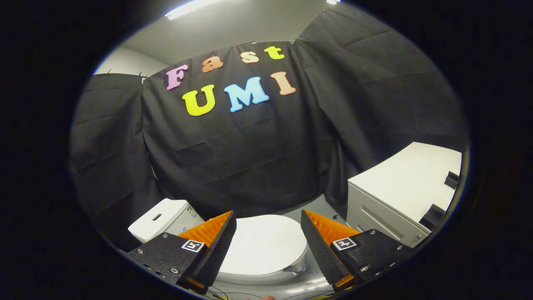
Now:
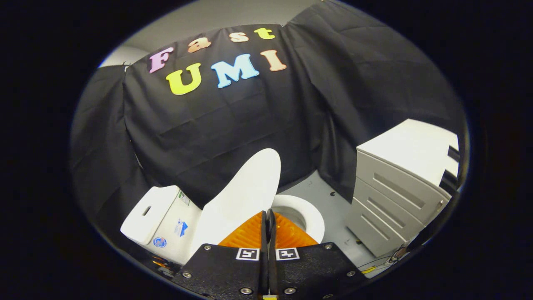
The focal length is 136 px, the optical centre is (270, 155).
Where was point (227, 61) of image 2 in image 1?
[239, 84]
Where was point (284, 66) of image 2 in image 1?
[293, 89]
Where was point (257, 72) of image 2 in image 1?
[267, 97]
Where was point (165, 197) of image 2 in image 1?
[174, 208]
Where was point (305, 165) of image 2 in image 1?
[312, 189]
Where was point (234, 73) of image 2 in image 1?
[245, 97]
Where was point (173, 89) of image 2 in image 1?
[189, 109]
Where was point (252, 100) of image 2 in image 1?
[262, 124]
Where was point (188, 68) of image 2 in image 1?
[203, 89]
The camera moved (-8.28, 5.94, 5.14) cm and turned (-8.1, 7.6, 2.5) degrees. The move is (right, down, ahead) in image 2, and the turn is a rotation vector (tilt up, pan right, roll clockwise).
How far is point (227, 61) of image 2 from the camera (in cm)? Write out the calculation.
In image 1: (239, 84)
Lens distortion: too large to triangulate
Estimated depth: about 84.3 cm
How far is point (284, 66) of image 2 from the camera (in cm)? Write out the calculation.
In image 1: (293, 89)
Lens distortion: too large to triangulate
Estimated depth: about 94.7 cm
